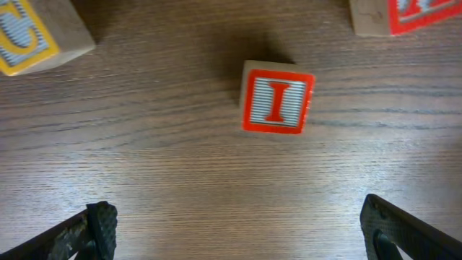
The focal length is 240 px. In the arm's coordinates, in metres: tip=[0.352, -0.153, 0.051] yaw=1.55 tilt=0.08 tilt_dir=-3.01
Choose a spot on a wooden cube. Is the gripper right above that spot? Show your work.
Wooden cube: at (45, 37)
Where the gripper would land: (231, 148)
Error right in the image ≈ -0.078 m
Error up in the image ≈ 0.066 m
Image right, in the arm's axes = (cos(yaw), sin(yaw)) = (cos(1.55), sin(1.55)) = (0.021, 1.000)
Image up, in the arm's axes = (-sin(yaw), cos(yaw)) = (-1.000, 0.021)
Move = error right × image right + error up × image up = -0.078 × (0.021, 1.000) + 0.066 × (-1.000, 0.021) = (-0.068, -0.077) m
New position = tip + move = (0.352, -0.153) + (-0.068, -0.077) = (0.284, -0.230) m
Distance to move = √((-0.068)² + (-0.077)²) = 0.103 m
Lined up (within 0.02 m)? 0.103 ≥ 0.02, so no
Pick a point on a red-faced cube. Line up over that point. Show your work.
Red-faced cube: at (278, 84)
Where the gripper would land: (231, 148)
Error right in the image ≈ 0.021 m
Error up in the image ≈ 0.047 m
Image right, in the arm's axes = (cos(yaw), sin(yaw)) = (cos(1.55), sin(1.55)) = (0.021, 1.000)
Image up, in the arm's axes = (-sin(yaw), cos(yaw)) = (-1.000, 0.021)
Move = error right × image right + error up × image up = 0.021 × (0.021, 1.000) + 0.047 × (-1.000, 0.021) = (-0.047, 0.022) m
New position = tip + move = (0.352, -0.153) + (-0.047, 0.022) = (0.305, -0.131) m
Distance to move = √((-0.047)² + 0.022²) = 0.052 m
Lined up already (within 0.02 m)? 0.052 ≥ 0.02, so no
